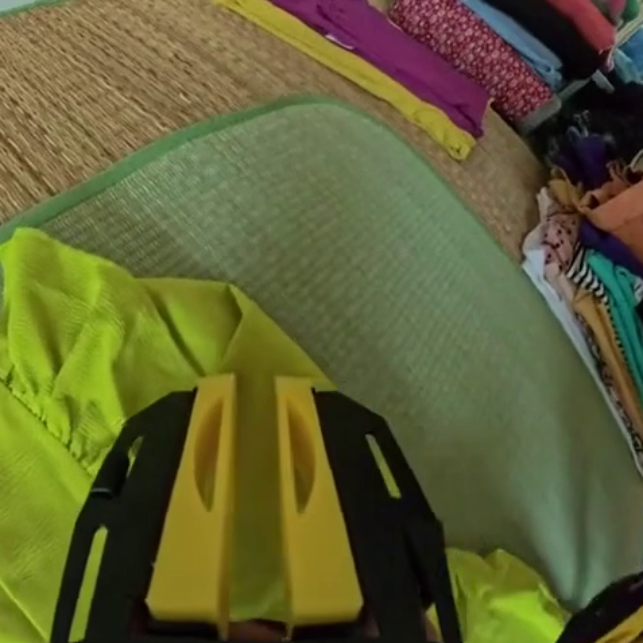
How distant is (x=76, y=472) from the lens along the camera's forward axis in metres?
0.146

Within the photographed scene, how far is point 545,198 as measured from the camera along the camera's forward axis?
0.585 m

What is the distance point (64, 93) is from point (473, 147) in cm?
55.3

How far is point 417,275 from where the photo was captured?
34.6cm

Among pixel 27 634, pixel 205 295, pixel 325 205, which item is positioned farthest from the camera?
pixel 325 205

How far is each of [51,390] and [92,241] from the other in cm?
10.6

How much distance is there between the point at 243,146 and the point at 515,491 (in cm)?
38.8

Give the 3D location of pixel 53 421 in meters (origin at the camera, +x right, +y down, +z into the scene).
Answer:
(-0.127, 0.043, 0.146)

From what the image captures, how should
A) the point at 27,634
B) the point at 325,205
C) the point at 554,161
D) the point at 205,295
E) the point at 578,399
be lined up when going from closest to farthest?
the point at 27,634 → the point at 205,295 → the point at 325,205 → the point at 578,399 → the point at 554,161

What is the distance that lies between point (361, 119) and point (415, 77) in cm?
17.7

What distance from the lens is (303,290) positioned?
27.2cm

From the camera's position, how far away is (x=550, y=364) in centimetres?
41.7

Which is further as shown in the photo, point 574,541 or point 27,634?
point 574,541

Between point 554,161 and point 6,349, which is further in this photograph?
point 554,161

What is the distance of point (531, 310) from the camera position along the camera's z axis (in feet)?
1.434

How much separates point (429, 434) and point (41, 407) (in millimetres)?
261

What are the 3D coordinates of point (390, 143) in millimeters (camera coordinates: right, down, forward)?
(85, -211, 433)

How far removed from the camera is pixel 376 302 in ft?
1.001

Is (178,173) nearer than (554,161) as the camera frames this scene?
Yes

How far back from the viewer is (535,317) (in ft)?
1.432

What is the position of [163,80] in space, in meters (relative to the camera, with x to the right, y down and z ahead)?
(-0.137, -0.238, 0.310)

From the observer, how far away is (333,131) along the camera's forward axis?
0.383 metres

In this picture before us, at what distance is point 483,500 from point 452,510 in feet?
0.134
